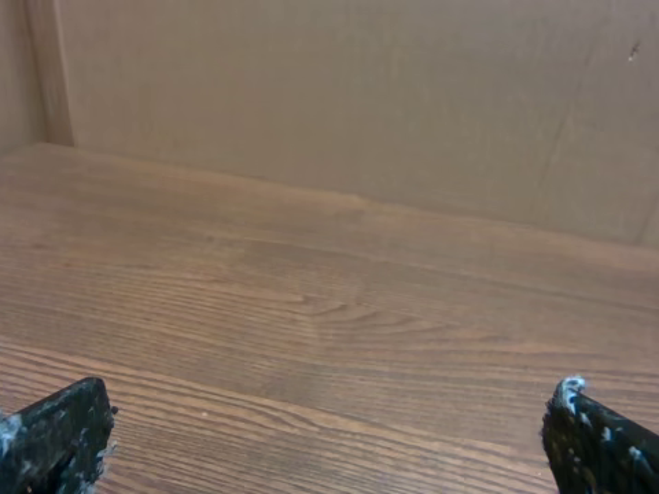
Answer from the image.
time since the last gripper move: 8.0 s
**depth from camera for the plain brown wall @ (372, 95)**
Approx. 0.569 m.

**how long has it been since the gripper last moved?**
it's been 8.0 s since the last gripper move.

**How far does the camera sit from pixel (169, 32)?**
Approx. 0.581 m.

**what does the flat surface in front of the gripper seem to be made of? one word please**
wood

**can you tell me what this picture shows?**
two dark, scuffed gripper fingertips poke in at the bottom corners, over an empty brown wood-grain surface with a plain tan-brown panel at the back.

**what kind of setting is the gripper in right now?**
it's over a bare, flat surface with a plain panel standing behind it.

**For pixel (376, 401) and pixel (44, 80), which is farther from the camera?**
Pixel (44, 80).

